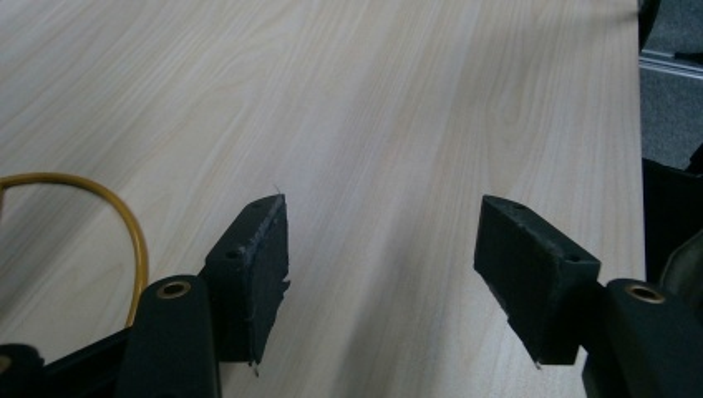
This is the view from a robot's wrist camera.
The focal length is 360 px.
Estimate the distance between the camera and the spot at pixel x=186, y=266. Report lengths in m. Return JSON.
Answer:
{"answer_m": 0.176}
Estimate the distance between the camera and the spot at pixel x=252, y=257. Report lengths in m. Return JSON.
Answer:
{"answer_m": 0.074}
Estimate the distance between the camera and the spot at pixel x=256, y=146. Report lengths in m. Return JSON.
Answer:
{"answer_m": 0.210}
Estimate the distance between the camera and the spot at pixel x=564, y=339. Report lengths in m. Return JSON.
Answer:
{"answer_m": 0.075}
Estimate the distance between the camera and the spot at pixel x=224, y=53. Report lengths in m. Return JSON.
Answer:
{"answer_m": 0.250}
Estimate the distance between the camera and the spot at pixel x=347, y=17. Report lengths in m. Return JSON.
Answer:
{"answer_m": 0.264}
